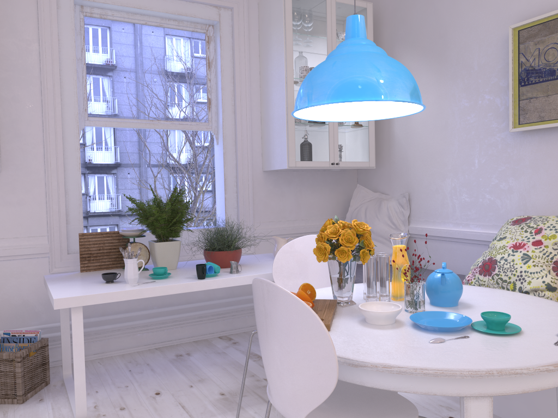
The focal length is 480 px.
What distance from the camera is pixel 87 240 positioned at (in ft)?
9.57

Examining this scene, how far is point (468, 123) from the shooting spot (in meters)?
3.23

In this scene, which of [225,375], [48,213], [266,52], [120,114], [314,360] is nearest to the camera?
[314,360]

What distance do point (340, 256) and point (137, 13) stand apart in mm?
2597

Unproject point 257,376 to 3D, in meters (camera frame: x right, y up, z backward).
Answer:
(-0.13, -0.98, -2.82)

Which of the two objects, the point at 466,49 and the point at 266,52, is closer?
the point at 466,49

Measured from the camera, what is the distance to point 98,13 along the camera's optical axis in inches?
131

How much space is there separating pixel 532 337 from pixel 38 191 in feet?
9.29

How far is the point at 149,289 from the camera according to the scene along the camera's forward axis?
2397mm

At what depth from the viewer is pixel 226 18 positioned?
3682 millimetres

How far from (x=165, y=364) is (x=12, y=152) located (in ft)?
5.33

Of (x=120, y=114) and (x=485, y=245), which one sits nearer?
(x=485, y=245)

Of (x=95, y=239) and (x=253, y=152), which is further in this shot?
(x=253, y=152)

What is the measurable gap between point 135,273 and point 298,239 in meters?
0.87

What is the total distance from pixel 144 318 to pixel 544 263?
252 cm

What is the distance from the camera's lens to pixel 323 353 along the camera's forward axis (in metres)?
1.21

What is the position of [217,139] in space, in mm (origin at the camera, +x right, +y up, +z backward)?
(-479, 543, -3775)

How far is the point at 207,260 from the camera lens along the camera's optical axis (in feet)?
9.62

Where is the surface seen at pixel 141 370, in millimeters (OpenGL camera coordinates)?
(-840, -990, -2952)

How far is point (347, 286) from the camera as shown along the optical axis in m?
1.88

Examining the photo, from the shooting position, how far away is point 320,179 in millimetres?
4094

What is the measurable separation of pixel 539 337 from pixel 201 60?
10.0 ft

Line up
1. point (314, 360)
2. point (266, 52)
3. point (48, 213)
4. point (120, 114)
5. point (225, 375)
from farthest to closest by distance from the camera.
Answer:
point (266, 52), point (120, 114), point (48, 213), point (225, 375), point (314, 360)
